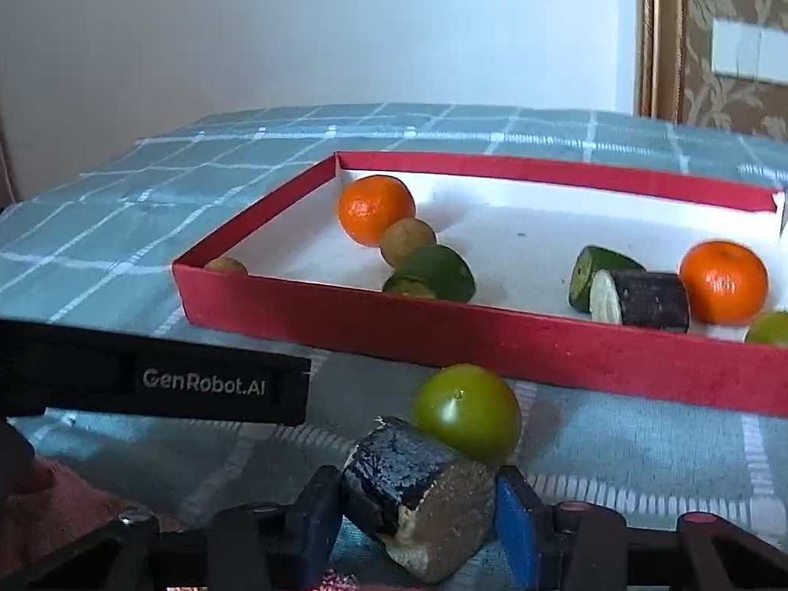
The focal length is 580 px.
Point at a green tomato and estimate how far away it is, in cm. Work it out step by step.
Position in the image: (467, 407)
Opposite edges: (424, 383), (518, 437)
Size in the image = √((518 − 424)² + (437 − 383)²) = 108 px
Physical size ≈ 3.2 cm
Distance from the camera = focal length × physical size / size in the image = 580 × 3.2 / 108 = 17.2 cm
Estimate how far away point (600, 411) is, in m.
0.206
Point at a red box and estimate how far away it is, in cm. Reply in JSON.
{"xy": [558, 206], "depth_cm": 36.0}
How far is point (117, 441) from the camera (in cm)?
20.3
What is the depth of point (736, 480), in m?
0.171
